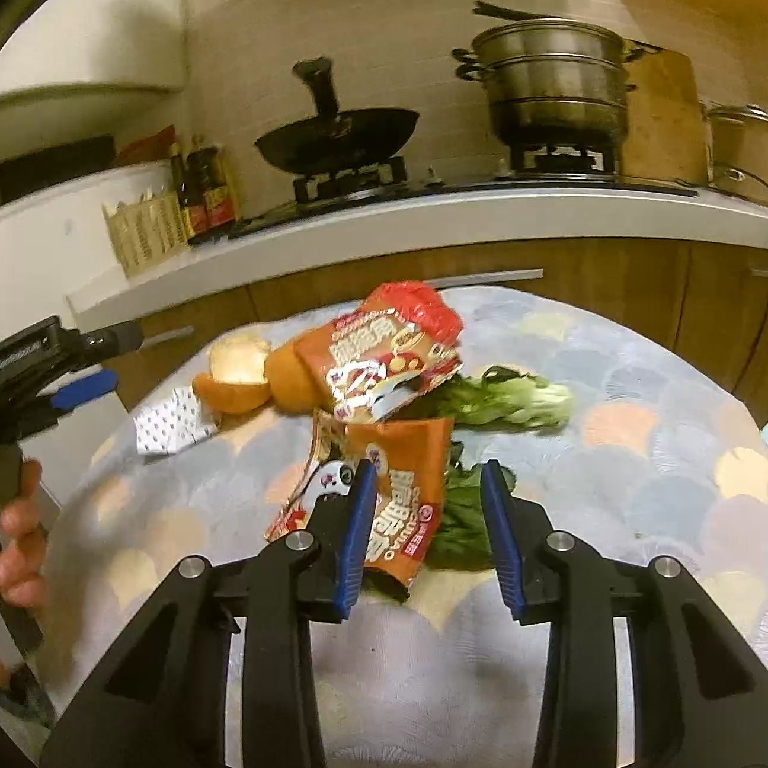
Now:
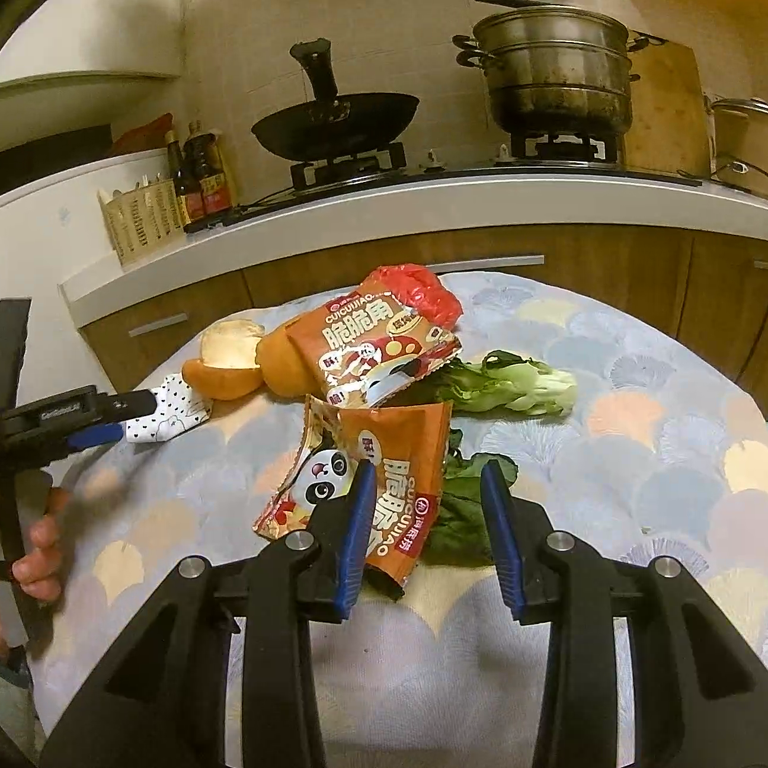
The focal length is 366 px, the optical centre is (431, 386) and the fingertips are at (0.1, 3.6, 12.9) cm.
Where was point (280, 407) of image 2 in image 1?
[288, 420]
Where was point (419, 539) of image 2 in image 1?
[424, 545]
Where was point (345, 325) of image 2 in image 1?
[351, 341]
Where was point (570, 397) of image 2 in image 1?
[566, 409]
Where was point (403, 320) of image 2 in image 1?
[406, 337]
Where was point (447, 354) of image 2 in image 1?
[448, 370]
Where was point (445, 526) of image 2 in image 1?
[447, 532]
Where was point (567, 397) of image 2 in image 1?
[563, 409]
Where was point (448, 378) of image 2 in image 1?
[449, 393]
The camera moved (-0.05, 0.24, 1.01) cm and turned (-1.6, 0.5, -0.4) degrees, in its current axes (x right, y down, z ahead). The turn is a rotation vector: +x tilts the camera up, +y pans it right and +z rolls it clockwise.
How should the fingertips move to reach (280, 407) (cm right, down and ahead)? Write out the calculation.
Match in image 1: (288, 420)
Lens distortion: small
Corrected for the turn = (288, 420) rotated by (1.6, -0.5, 0.4) degrees = (284, 409)
Disparity in x = 284 - 280 = 4 px, too small to triangulate
Depth ~ 24.6 cm
Right of the camera ~ -10.8 cm
Down from the camera ~ 1.5 cm
From the fingertips = (right, down, depth) - fingertips = (-10.8, 1.5, 24.6) - (0.1, 3.6, 12.9) = (-10.9, -2.1, 11.7) cm
Would the fingertips close on that exact spot? no
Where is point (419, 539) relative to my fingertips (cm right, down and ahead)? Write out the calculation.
Match in image 1: (424, 545)
Lens distortion: small
Corrected for the turn = (424, 545) rotated by (1.6, -0.5, 0.4) degrees = (420, 533)
Disparity in y = 533 - 539 = -6 px, too small to triangulate
Depth ~ 12.3 cm
Right of the camera ~ -0.4 cm
Down from the camera ~ 5.5 cm
From the fingertips = (right, down, depth) - fingertips = (-0.4, 5.5, 12.3) - (0.1, 3.6, 12.9) = (-0.5, 1.9, -0.6) cm
Would the fingertips close on that exact spot? maybe
